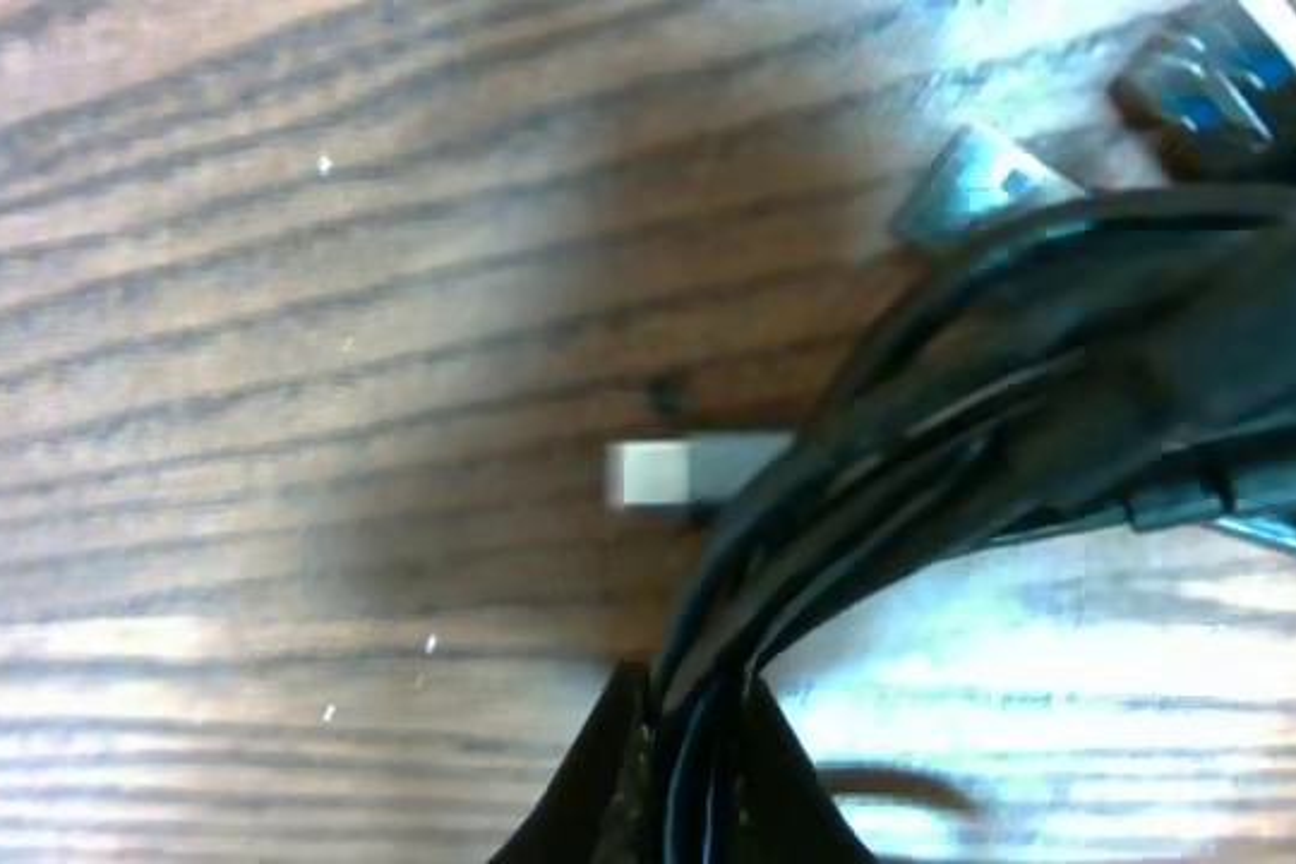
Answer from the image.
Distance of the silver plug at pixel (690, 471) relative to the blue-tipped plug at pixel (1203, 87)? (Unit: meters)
Best guess: 0.064 m.

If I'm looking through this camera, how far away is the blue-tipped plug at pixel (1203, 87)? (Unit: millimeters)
74 mm from the camera.

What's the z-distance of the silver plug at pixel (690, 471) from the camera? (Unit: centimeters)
Depth: 9.0 cm.

